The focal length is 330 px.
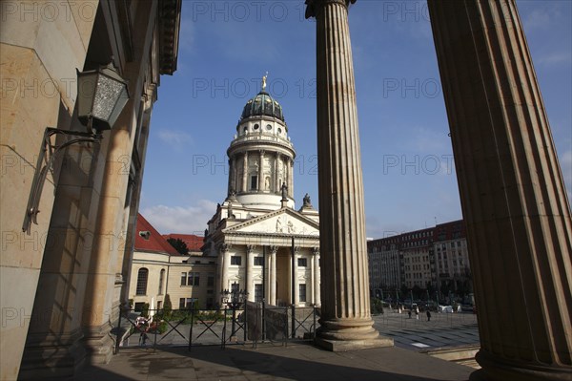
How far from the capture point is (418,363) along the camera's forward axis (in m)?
6.56

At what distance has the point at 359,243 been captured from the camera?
29.9ft

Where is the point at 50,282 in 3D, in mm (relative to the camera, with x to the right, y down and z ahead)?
(-3828, 1485, 5434)

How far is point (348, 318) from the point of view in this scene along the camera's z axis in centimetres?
849

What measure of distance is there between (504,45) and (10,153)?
5913 mm

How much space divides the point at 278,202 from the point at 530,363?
5937cm

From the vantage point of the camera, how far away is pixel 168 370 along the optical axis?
6.28m

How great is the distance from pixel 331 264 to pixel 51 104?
741 centimetres

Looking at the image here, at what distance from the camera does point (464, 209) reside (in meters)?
4.81

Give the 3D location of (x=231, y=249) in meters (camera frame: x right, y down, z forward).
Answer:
(-8.67, 9.35, 53.00)

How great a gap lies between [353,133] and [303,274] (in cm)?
4872

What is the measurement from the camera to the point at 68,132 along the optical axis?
3.31 meters

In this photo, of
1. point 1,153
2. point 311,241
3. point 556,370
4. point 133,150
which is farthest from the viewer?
point 311,241

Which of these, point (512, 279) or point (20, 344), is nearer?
point (20, 344)

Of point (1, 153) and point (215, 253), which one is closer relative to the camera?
point (1, 153)

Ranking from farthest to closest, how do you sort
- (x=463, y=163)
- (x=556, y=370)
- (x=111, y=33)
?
(x=111, y=33) → (x=463, y=163) → (x=556, y=370)

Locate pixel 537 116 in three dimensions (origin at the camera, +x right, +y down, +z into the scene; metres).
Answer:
(3.33, -0.99, 4.44)

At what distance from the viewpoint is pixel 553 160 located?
431 cm

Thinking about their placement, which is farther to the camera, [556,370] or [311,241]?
[311,241]

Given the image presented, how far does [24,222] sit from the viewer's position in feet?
9.66

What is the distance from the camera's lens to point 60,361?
519 centimetres

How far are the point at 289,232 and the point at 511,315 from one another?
51.5 metres

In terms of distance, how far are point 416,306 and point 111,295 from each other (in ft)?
182
